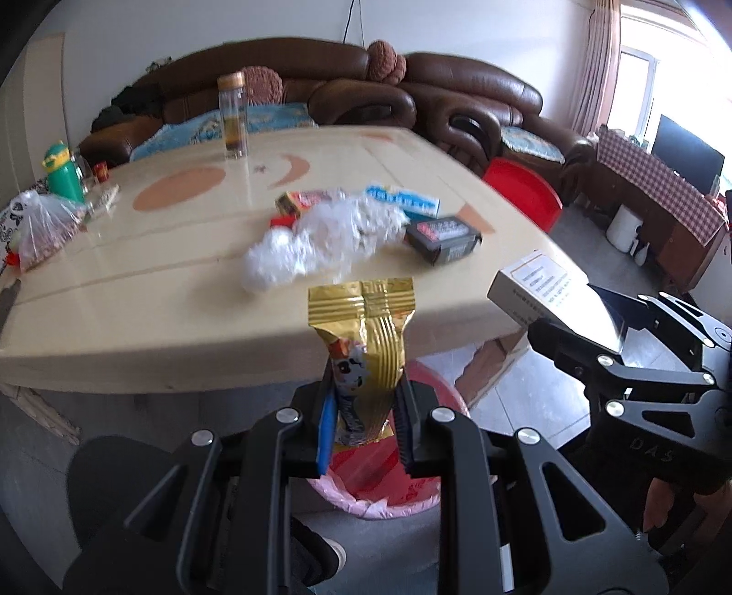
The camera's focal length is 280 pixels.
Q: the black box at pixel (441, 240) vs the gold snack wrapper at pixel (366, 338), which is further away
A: the black box
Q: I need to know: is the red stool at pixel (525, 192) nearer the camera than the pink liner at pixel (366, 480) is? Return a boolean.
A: false
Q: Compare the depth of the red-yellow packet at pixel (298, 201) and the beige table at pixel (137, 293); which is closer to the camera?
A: the beige table
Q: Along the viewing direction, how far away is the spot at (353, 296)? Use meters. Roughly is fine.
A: roughly 0.09 m
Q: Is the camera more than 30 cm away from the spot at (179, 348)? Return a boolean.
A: false
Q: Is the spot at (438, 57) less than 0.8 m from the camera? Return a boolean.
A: false
